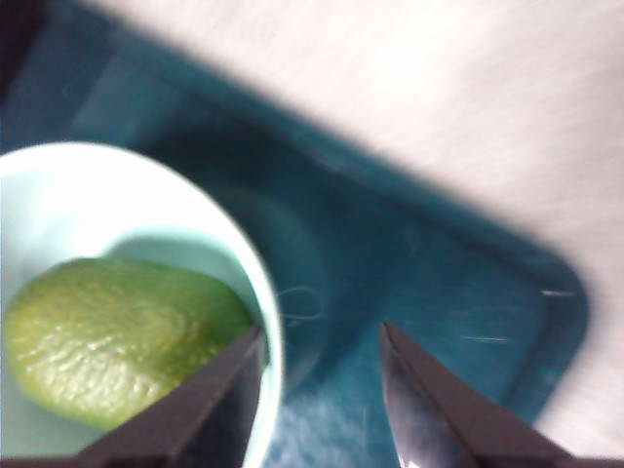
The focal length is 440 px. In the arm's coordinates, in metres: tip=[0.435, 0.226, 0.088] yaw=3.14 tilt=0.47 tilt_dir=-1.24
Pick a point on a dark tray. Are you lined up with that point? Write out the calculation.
Dark tray: pixel (363, 248)
Going straight down, the gripper lands at: (342, 317)
Offset right in the picture ~ 0.008 m
Offset up in the picture ~ 0.027 m
Picture right, in the arm's axes = (cos(yaw), sin(yaw)) = (cos(3.14), sin(3.14)) = (-1.000, 0.002)
Picture up, in the arm's axes = (-sin(yaw), cos(yaw)) = (-0.002, -1.000)
Move = offset right * picture right + offset up * picture up = 0.008 * (-1.000, 0.002) + 0.027 * (-0.002, -1.000) = (-0.008, -0.027) m
Target = tip + move = (0.435, 0.226) + (-0.008, -0.027) = (0.427, 0.199) m
Length of the move = sqrt((-0.008)**2 + (-0.027)**2) = 0.028 m
Lined up (within 0.02 m)? 0.028 >= 0.02, so no
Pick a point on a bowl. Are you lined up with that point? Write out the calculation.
Bowl: pixel (76, 199)
Going straight down, the gripper lands at: (342, 317)
Offset right in the picture ~ -0.088 m
Offset up in the picture ~ 0.042 m
Picture right, in the arm's axes = (cos(yaw), sin(yaw)) = (cos(3.14), sin(3.14)) = (-1.000, 0.002)
Picture up, in the arm's axes = (-sin(yaw), cos(yaw)) = (-0.002, -1.000)
Move = offset right * picture right + offset up * picture up = -0.088 * (-1.000, 0.002) + 0.042 * (-0.002, -1.000) = (0.088, -0.042) m
Target = tip + move = (0.435, 0.226) + (0.088, -0.042) = (0.523, 0.184) m
Length of the move = sqrt(0.088**2 + (-0.042)**2) = 0.098 m
Lined up (within 0.02 m)? 0.098 >= 0.02, so no
